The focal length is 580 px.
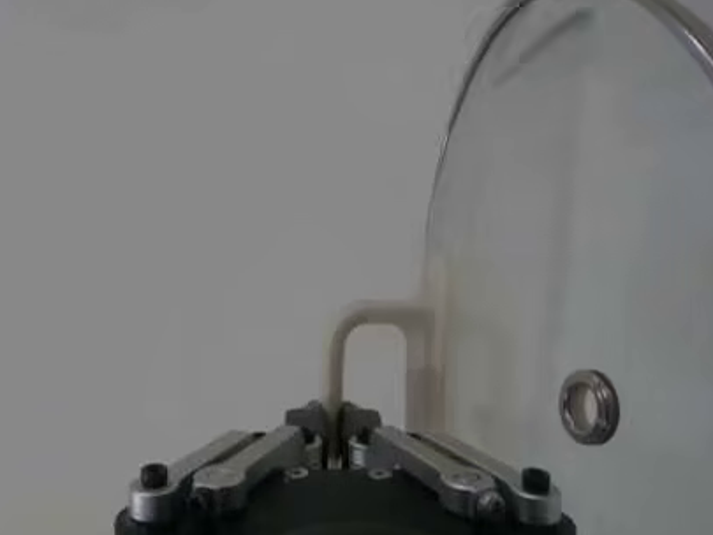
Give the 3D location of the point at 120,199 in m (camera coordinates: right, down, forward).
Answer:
(-0.205, -0.059, 0.485)

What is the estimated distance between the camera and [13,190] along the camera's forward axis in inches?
19.00

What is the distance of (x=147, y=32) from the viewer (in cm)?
49.0

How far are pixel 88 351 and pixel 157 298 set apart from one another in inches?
3.03

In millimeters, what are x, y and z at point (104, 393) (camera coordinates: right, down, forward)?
(-220, 110, 483)

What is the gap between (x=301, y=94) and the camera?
49.2 cm

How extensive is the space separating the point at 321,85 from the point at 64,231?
256 mm

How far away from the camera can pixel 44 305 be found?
48.1 cm

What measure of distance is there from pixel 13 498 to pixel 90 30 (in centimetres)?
42.0

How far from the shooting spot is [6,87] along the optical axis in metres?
0.485

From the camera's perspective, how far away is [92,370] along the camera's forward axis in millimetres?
482

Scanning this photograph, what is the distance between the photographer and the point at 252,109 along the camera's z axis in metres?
0.491

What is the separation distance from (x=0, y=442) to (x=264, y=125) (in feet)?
1.190

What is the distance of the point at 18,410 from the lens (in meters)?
0.479

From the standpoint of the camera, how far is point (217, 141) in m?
0.489

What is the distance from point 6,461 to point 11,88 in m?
0.331

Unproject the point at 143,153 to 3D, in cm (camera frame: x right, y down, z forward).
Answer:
(-18.5, -9.8, 48.7)
